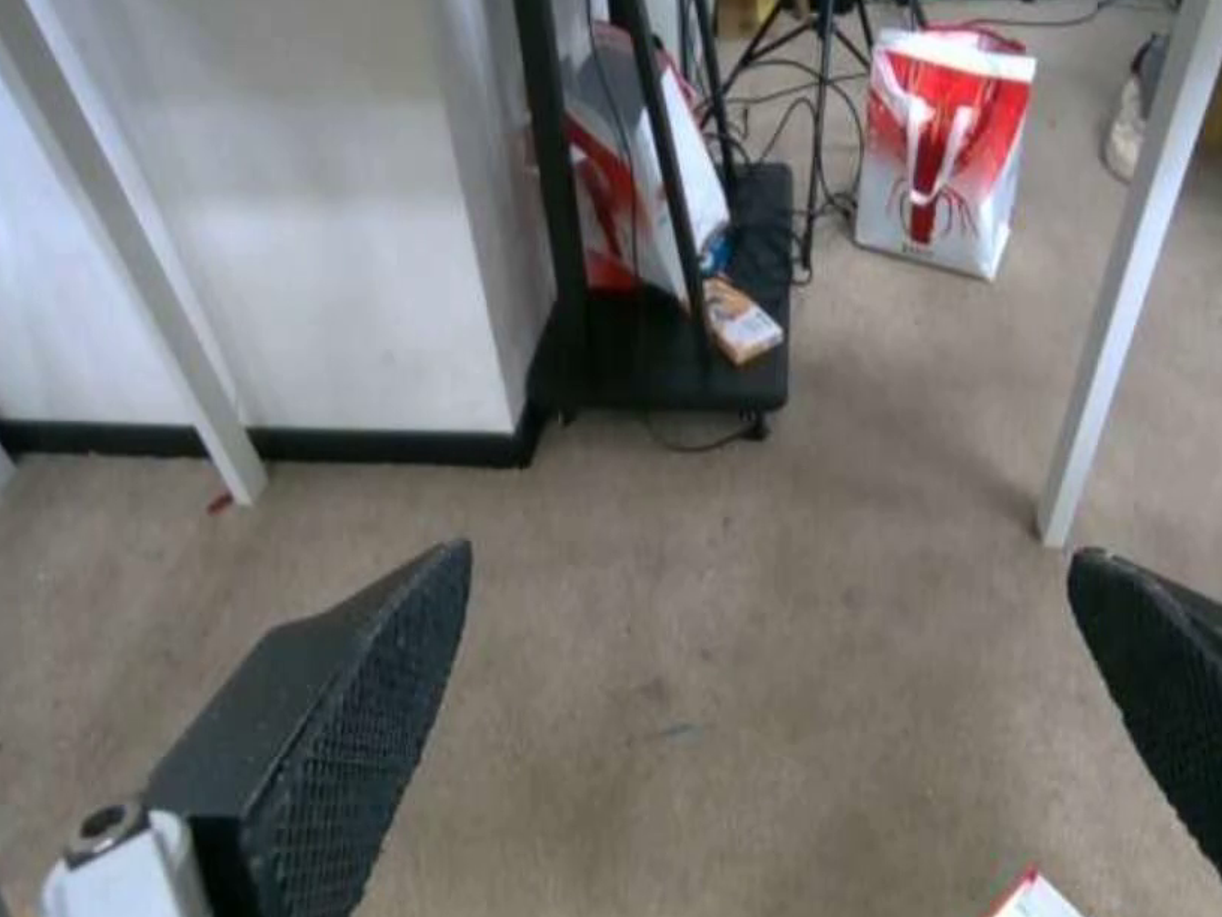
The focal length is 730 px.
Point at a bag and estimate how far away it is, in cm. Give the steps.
Position in the image: (950, 92)
Opposite edges: (868, 136), (1019, 160)
Apparent size = sqrt((1019 - 868)^2 + (160 - 136)^2) = 153 px
Real size ≈ 27.9 cm
Distance from the camera = focal length * real size / apparent size = 730 * 27.9 / 153 = 133.1 cm
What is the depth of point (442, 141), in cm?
88.9
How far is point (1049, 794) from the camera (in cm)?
78.8
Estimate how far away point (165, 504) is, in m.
1.124
